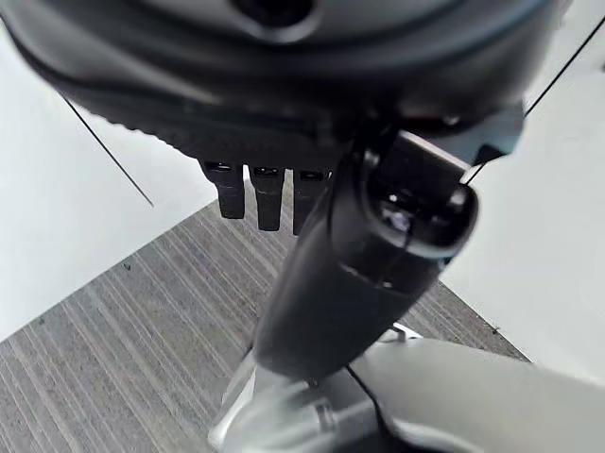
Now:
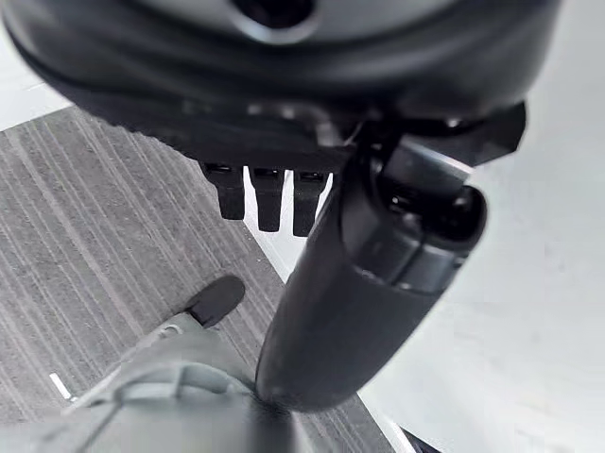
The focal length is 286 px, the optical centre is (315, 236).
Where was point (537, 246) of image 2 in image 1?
out of view
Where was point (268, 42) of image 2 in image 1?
on the gripper
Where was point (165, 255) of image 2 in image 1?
hidden
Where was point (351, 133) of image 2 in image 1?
on the gripper
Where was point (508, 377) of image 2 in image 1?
out of view
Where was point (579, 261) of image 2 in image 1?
out of view
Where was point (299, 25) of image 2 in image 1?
on the gripper
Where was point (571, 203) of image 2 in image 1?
out of view
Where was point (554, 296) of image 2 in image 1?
out of view
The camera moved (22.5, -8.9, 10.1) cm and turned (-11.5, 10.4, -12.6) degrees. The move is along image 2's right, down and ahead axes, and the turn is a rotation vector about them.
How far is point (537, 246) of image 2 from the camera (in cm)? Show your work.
Same point in image 1: out of view, so can't triangulate
Estimated depth ~ 12.4 cm
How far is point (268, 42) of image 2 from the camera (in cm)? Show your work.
Same point in image 1: it moves with the camera, so can't triangulate
Estimated depth ~ 4.0 cm
